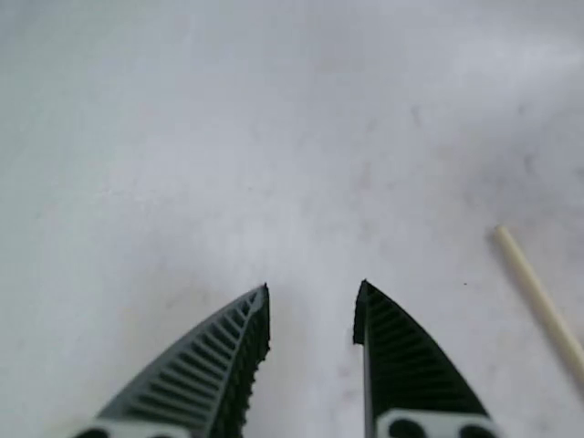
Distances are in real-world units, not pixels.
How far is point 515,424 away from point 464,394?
3.61 inches

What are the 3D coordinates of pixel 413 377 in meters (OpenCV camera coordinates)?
(0.026, 0.035, 0.090)

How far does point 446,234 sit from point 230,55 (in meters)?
0.18

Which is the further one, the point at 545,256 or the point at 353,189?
the point at 353,189

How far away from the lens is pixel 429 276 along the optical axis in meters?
0.18

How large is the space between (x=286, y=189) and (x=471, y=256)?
9.6cm

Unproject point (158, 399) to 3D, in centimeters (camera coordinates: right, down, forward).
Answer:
(-2.7, 3.6, 8.3)

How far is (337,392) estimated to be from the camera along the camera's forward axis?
0.17 meters

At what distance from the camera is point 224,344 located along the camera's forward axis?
0.10 m

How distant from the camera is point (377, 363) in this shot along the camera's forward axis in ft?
0.31

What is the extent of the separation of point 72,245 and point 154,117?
0.305 feet

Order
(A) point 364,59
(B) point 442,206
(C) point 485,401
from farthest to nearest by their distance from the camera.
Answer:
(A) point 364,59, (B) point 442,206, (C) point 485,401

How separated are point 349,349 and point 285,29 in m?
0.21

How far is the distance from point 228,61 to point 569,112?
19.8 cm

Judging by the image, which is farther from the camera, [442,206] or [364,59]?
[364,59]

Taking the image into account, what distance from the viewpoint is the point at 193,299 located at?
203 millimetres

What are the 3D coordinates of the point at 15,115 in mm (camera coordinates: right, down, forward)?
(-202, -75, 300)

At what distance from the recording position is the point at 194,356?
9.5 centimetres

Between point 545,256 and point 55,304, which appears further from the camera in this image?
point 55,304

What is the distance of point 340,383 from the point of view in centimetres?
17.1

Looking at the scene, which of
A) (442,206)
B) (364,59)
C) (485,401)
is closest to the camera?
(485,401)

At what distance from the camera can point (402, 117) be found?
0.727 feet

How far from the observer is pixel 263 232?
8.29 inches
